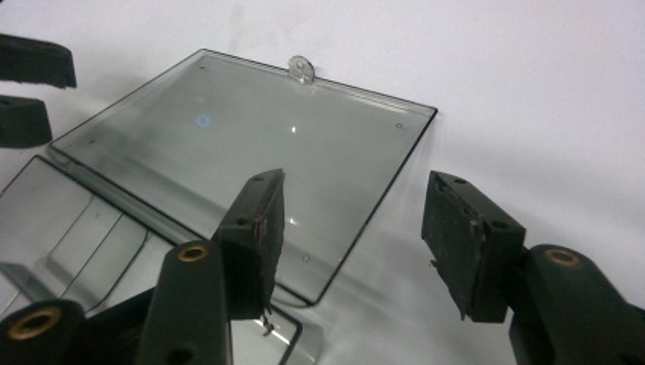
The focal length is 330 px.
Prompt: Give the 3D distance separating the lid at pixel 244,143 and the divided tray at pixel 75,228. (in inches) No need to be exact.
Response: approx 5 inches

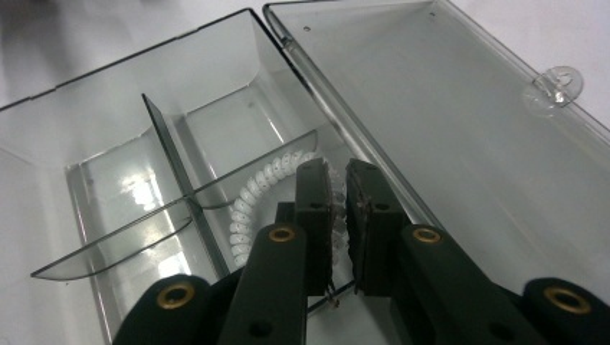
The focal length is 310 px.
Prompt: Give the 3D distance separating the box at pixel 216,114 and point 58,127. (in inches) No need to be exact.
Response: approx 3 inches

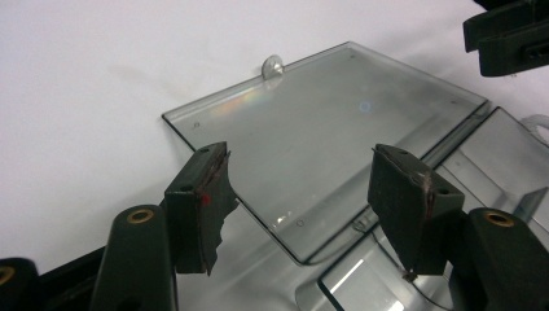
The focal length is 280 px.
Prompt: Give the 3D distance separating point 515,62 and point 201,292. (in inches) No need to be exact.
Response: approx 8 inches

